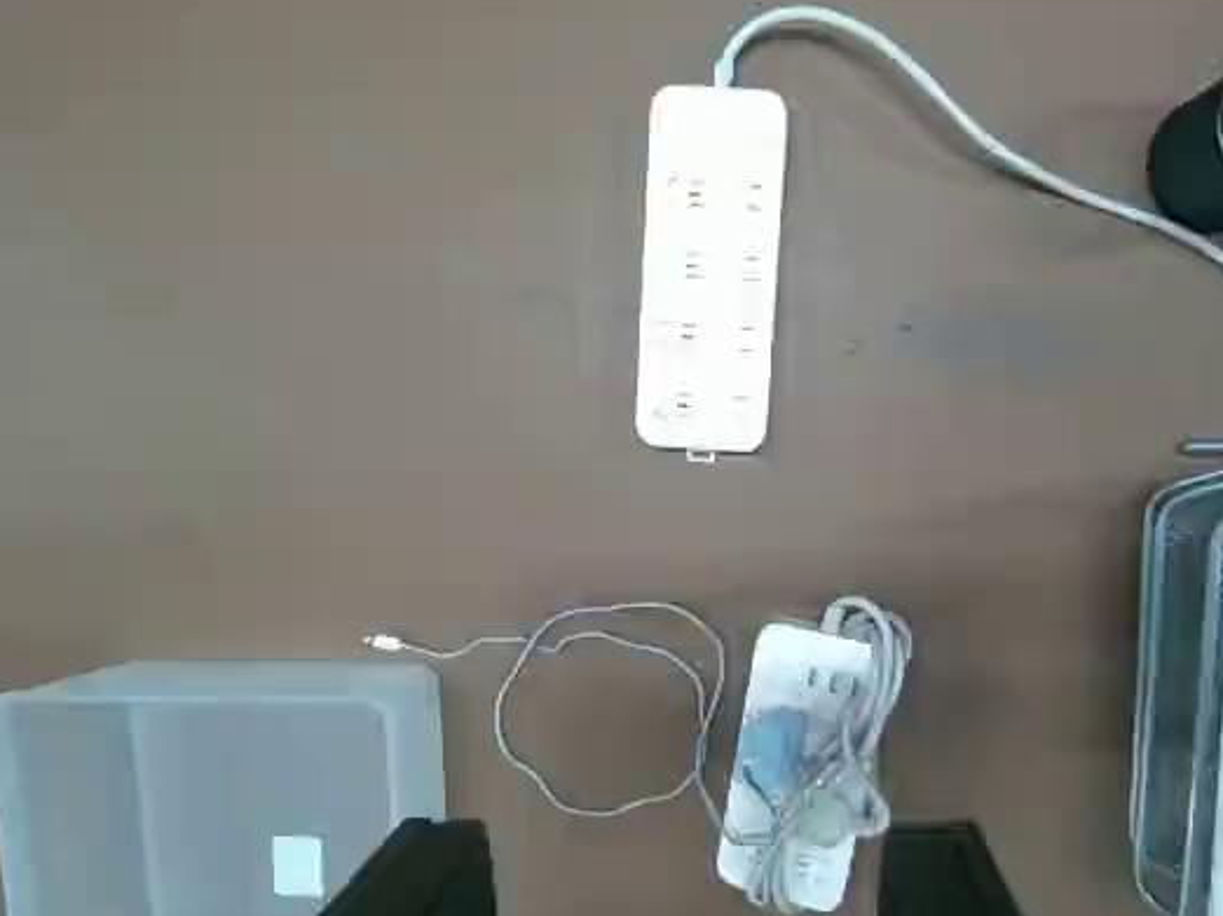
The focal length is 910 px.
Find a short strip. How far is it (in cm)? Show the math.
Position in the image: (825, 685)
Edges: (788, 911), (846, 598)
Span in pixels = √((846 − 788)² + (911 − 598)²) = 318 px
Physical span ≈ 21.1 cm
Distance from the camera = focal length × physical span ÷ span in pixels = 910 × 21.1 ÷ 318 = 60.4 cm
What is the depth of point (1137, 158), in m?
0.55
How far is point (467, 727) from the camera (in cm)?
61.8
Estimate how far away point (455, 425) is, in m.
0.58
